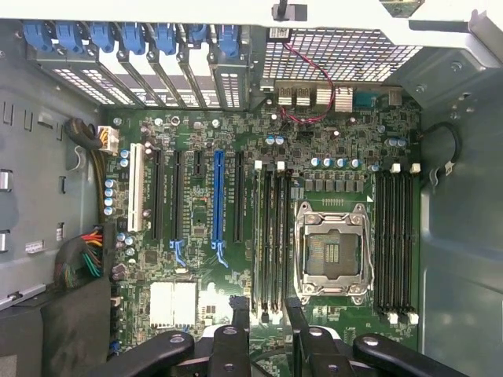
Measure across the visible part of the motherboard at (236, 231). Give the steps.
Actual size: about 30.9 cm
Endpoints: (118, 237), (418, 222)
Size in the image = sqrt((418 - 118)^2 + (237 - 222)^2) = 300 px
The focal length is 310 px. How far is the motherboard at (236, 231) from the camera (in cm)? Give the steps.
Depth = focal length * actual size / size in the image = 310 * 30.9 / 300 = 31.9 cm
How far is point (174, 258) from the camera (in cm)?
31.7
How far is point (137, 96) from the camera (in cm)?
28.3
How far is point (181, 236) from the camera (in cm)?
31.6
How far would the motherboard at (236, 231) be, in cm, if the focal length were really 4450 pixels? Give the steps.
Depth = focal length * actual size / size in the image = 4450 * 30.9 / 300 = 458.4 cm
